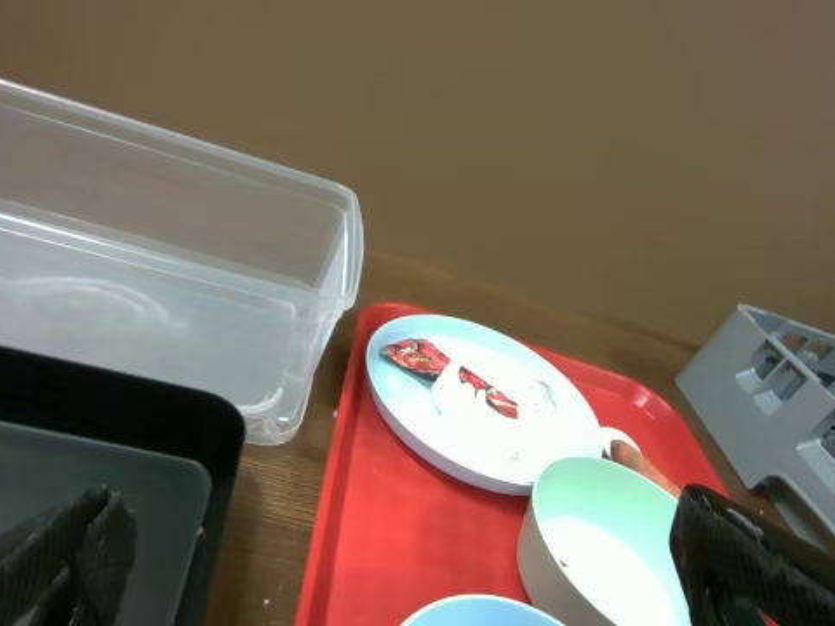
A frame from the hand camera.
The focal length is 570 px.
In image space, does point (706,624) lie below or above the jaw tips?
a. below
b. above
a
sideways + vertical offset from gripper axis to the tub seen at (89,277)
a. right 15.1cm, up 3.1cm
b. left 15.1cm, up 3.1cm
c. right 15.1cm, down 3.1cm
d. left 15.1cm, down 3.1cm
d
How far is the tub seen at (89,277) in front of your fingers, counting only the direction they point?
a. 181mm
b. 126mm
a
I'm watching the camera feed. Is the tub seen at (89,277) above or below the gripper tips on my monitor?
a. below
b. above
b
